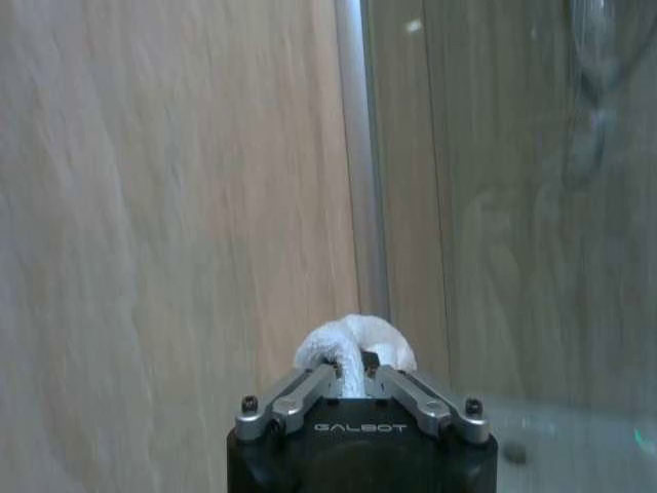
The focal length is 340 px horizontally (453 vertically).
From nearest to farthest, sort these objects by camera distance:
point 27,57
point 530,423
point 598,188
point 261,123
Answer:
point 27,57 < point 261,123 < point 598,188 < point 530,423

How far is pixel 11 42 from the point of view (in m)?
0.17

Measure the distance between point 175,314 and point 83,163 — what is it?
0.10 m

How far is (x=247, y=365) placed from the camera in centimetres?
30.8

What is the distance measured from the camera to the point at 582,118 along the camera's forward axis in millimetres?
375

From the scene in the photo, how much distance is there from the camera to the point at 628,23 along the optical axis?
351 millimetres

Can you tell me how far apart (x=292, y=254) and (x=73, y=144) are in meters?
0.20

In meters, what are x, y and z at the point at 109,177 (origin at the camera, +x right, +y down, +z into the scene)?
(-0.145, -0.036, 0.212)

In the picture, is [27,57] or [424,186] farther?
[424,186]

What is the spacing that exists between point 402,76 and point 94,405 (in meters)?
0.44

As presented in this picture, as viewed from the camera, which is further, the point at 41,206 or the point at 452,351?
the point at 452,351

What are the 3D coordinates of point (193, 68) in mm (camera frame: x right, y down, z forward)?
(-113, -109, 263)

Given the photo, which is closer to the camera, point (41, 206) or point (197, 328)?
point (41, 206)

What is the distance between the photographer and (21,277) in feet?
0.58

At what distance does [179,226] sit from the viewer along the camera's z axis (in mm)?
252

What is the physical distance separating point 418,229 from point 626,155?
9.27 inches

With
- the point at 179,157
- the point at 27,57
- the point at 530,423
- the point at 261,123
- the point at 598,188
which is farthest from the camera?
the point at 530,423

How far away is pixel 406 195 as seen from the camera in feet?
1.58

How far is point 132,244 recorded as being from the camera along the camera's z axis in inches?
8.82

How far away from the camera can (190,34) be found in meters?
0.26

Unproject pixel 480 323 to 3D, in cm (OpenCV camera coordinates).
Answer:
(19.7, 7.3, 44.9)

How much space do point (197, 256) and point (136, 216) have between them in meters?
0.05

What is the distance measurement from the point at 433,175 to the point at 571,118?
16.0cm
